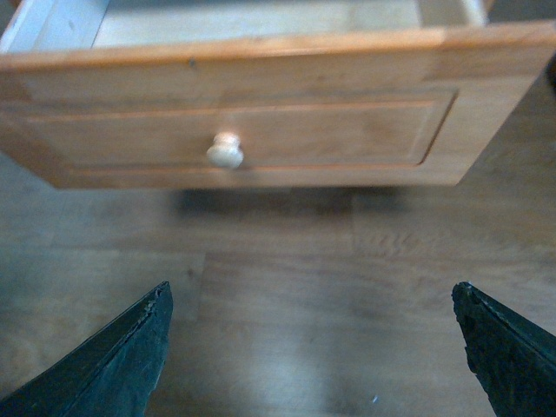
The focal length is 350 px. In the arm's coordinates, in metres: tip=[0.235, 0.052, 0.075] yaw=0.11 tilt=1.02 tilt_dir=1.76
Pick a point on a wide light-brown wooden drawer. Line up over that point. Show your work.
Wide light-brown wooden drawer: at (330, 130)
Spot straight below the gripper: (320, 374)
Offset right in the picture ≈ 0.017 m
Offset up in the picture ≈ 0.133 m
Picture right, in the arm's axes = (cos(yaw), sin(yaw)) = (cos(0.11), sin(0.11)) = (0.994, 0.110)
Picture up, in the arm's axes = (-sin(yaw), cos(yaw)) = (-0.110, 0.994)
Move = offset right · picture right + offset up · picture up = 0.017 · (0.994, 0.110) + 0.133 · (-0.110, 0.994) = (0.002, 0.134) m
Target = tip + move = (0.235, 0.052) + (0.002, 0.134) = (0.237, 0.186) m
Distance to move = √(0.002² + 0.134²) = 0.134 m
Lined up already (within 0.02 m)? 0.134 ≥ 0.02, so no
